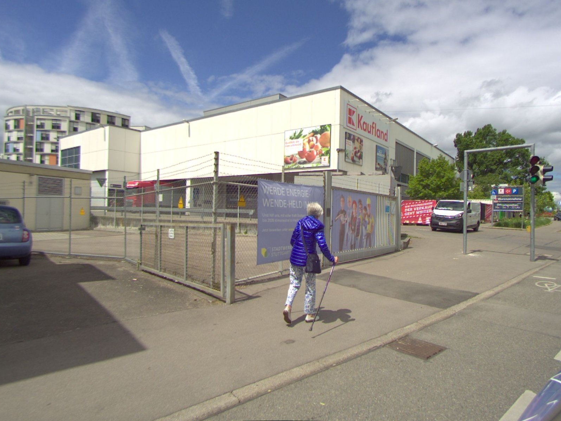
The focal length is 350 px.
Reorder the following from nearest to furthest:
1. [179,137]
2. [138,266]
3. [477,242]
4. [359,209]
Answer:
1. [138,266]
2. [359,209]
3. [477,242]
4. [179,137]

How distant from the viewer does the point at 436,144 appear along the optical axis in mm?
52425

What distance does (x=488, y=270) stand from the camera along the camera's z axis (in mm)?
8775

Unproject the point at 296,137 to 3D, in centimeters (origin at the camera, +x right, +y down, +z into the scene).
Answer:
(152, -659, 3247)

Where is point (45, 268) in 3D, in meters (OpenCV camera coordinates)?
(-5.63, 1.34, 8.40)

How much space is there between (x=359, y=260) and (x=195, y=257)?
5.53 meters

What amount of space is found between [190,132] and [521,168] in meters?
55.8

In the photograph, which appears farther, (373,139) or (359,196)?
(373,139)

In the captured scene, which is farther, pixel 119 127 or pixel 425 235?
pixel 119 127

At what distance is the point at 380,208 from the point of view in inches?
463

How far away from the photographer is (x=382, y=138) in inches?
1453

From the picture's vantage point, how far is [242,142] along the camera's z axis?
36876mm

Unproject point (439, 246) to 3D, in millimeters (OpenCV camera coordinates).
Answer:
(6405, 1391, 13971)

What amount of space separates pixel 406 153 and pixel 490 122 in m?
33.6

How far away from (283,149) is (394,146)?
47.9ft

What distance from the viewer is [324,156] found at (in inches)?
1203

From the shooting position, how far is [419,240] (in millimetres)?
15494

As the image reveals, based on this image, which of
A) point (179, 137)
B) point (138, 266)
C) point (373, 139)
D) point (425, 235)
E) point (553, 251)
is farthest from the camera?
point (179, 137)

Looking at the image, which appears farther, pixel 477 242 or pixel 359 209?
pixel 477 242

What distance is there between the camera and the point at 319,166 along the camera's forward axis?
30.9 m

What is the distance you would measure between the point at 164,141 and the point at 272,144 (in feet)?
61.0

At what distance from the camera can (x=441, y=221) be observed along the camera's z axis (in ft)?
66.6

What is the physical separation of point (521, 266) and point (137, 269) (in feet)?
33.4
